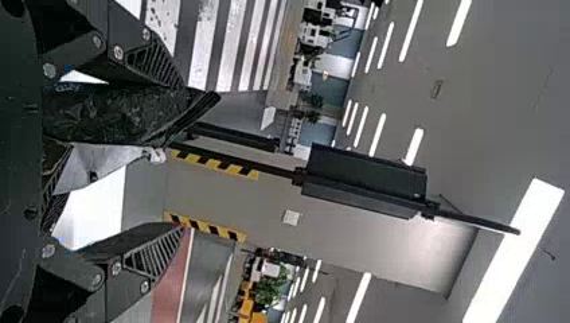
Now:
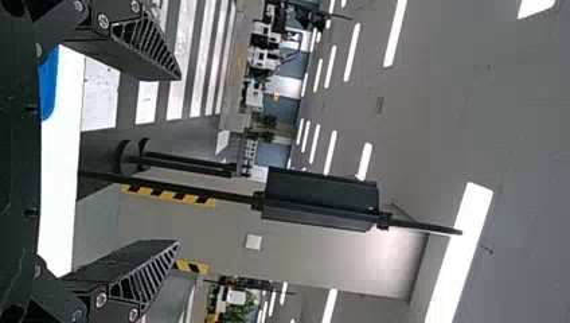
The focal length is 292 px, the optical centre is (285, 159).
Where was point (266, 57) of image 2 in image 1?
[318, 33]
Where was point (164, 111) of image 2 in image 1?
[214, 83]
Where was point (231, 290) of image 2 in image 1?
[266, 262]
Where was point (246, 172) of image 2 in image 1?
[289, 151]
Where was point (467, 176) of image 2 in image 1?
[531, 173]
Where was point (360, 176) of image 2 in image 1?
[408, 162]
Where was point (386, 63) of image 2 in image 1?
[449, 43]
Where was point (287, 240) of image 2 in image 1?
[324, 219]
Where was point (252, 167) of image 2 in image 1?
[295, 146]
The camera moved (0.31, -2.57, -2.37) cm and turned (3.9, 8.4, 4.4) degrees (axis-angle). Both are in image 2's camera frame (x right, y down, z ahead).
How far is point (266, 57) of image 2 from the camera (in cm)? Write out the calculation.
Same point in image 1: (318, 33)
Lens distortion: small
Without the rotation = (318, 33) rotated by (-3.9, -8.4, -4.4) degrees = (266, 56)
Parallax in y = 56 - 57 = -1 px, too small to triangulate
Estimated depth ≈ 799.9 cm
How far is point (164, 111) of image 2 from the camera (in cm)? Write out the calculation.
Same point in image 1: (214, 83)
Lens distortion: small
Without the rotation = (214, 83) rotated by (-3.9, -8.4, -4.4) degrees = (163, 108)
Parallax in y = 108 - 111 = -3 px, too small to triangulate
Estimated depth ≈ 285.4 cm
